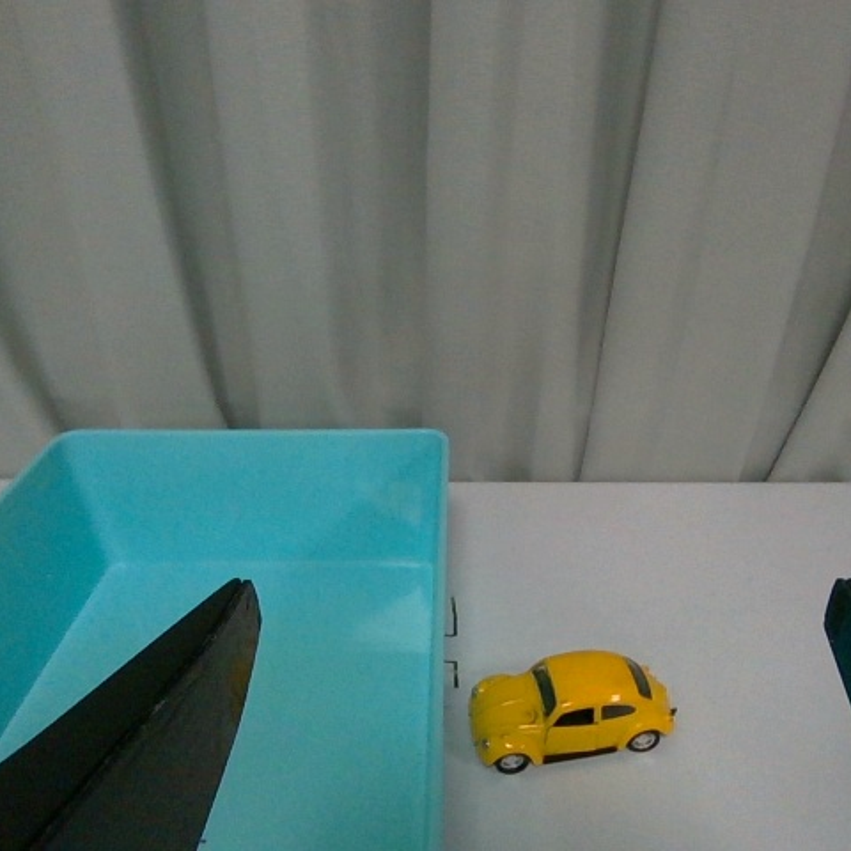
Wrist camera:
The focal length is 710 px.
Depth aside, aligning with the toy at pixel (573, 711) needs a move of 43 millimetres to the right and 221 millimetres down.
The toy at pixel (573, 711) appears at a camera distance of 346 millimetres.
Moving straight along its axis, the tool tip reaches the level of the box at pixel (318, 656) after 217 millimetres.
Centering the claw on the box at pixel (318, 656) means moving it 96 millimetres to the left and 250 millimetres down.
